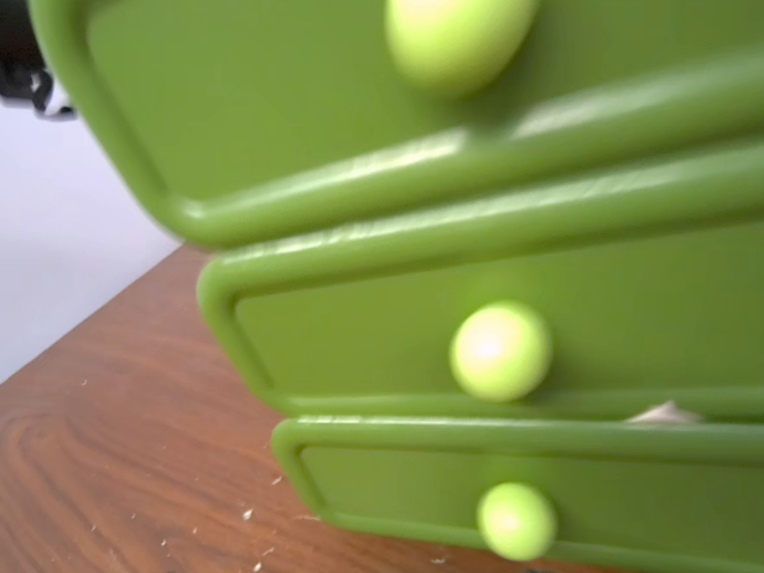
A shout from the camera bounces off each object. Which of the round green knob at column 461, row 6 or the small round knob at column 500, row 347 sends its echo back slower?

The small round knob.

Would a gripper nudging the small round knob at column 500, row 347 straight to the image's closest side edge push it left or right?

Right.

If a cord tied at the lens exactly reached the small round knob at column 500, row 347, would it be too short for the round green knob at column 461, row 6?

No.

